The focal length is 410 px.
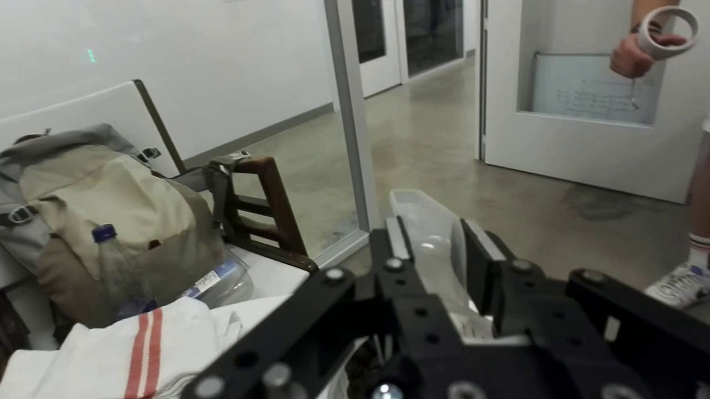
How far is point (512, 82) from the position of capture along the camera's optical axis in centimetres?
219.9

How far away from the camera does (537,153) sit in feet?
7.404

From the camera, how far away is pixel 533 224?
190.0cm

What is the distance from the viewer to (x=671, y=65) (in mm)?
1667

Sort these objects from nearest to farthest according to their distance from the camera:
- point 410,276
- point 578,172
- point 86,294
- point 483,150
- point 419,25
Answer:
point 410,276, point 86,294, point 578,172, point 483,150, point 419,25

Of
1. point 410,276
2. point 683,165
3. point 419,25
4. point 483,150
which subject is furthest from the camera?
point 419,25

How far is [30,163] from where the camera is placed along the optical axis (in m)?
0.834

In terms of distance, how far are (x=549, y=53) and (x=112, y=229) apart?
2.134m

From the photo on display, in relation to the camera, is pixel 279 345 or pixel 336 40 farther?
pixel 336 40

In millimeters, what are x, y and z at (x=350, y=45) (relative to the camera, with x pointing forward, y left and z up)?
(1437, 19, 548)

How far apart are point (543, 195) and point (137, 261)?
1.938m

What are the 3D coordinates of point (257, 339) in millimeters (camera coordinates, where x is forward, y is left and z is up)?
(95, 23, -33)

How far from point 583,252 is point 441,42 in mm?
3816

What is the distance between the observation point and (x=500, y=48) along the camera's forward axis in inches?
85.35

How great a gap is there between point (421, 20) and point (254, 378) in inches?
195.18

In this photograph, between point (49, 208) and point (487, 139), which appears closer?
point (49, 208)

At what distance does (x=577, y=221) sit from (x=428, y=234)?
6.389ft

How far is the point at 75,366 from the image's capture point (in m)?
0.387

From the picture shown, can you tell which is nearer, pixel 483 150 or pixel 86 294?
pixel 86 294

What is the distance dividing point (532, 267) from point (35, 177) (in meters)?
0.989

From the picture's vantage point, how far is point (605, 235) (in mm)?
1723

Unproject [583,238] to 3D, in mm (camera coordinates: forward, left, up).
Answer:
(1735, -969, -164)

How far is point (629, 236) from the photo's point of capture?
1697 mm
